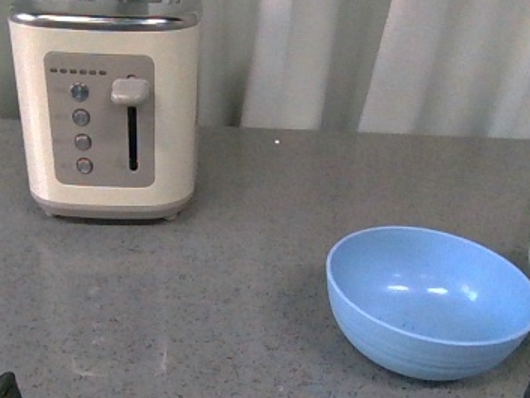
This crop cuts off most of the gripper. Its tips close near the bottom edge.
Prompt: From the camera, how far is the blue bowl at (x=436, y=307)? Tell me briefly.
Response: Looks like 433 mm.

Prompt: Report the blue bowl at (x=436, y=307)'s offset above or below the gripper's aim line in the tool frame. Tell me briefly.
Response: Go 170 mm down.

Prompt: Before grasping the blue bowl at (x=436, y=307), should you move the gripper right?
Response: yes

